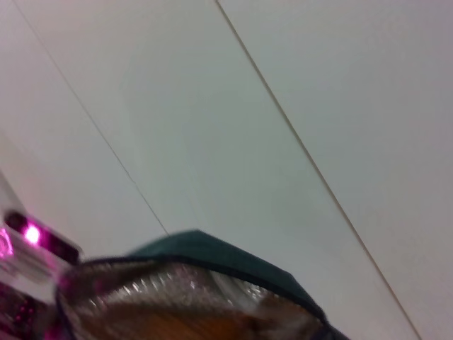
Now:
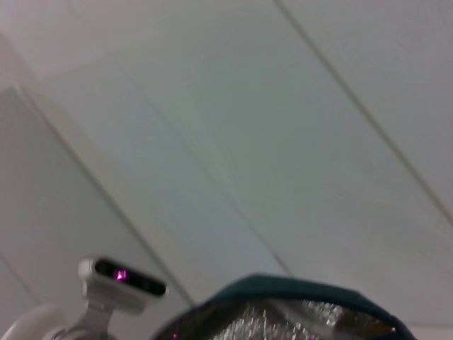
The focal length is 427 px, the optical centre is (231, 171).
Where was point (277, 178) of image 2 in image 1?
[194, 185]
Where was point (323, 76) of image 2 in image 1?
[244, 82]
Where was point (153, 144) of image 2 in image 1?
[70, 145]
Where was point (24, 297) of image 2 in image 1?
out of view
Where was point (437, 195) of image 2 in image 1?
[336, 203]
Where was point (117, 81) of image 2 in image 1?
[39, 75]
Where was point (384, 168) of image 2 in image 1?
[292, 177]
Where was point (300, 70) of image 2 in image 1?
[224, 75]
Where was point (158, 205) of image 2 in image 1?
[68, 214]
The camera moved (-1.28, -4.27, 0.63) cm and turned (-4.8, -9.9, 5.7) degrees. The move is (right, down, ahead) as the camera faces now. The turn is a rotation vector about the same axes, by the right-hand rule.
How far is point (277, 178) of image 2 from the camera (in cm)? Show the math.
In image 1: (194, 185)
Lens distortion: small
Without the rotation = (194, 185) rotated by (4.8, 9.9, -5.7) degrees = (268, 149)
Disparity in y = 149 - 178 = -29 px
Pixels from centre = 149 - 171 = -22 px
Depth = (focal length * move down - pixels from centre * move ahead) / disparity = (427 * (-4.27) - (-22) * 0.63) / (-29) = (-1823.29 - (-13.86)) / (-29) = -1809.43 / (-29) = 62.4 cm
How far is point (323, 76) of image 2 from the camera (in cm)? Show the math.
In image 1: (244, 82)
Lens distortion: small
Without the rotation = (244, 82) rotated by (4.8, 9.9, -5.7) degrees = (309, 37)
Disparity in y = 37 - 76 = -39 px
Pixels from centre = 37 - 171 = -134 px
Depth = (focal length * move down - pixels from centre * move ahead) / disparity = (427 * (-4.27) - (-134) * 0.63) / (-39) = (-1823.29 - (-84.42)) / (-39) = -1738.87 / (-39) = 44.6 cm
